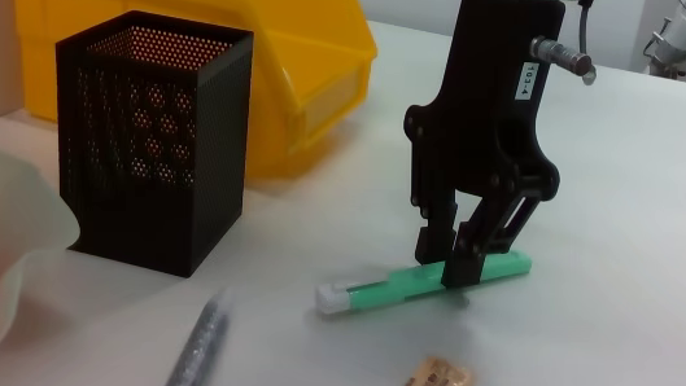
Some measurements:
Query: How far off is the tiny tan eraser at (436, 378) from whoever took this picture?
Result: 320 millimeters
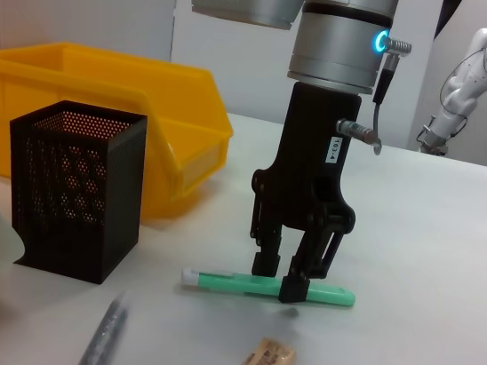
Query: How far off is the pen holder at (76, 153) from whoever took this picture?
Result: 356 millimeters
